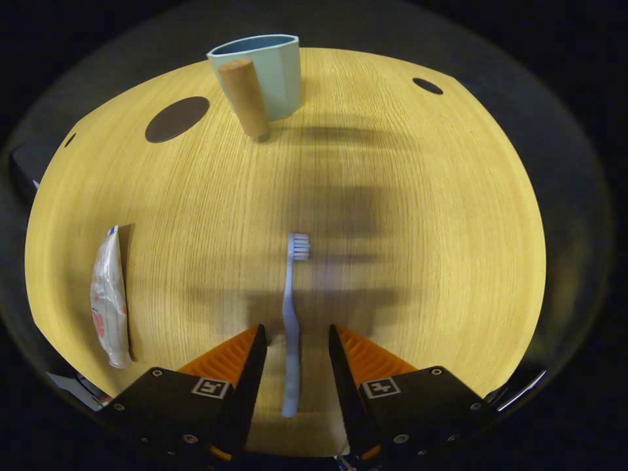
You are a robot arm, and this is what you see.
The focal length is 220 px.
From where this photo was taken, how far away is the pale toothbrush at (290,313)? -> Approximately 13.1 centimetres.
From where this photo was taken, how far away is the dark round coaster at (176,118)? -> Approximately 17.7 centimetres.
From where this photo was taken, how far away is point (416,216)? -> Approximately 15.5 centimetres.
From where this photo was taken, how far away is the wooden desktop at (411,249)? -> Approximately 14.8 centimetres.
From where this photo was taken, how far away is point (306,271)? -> Approximately 14.1 centimetres.
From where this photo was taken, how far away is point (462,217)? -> Approximately 15.7 centimetres.
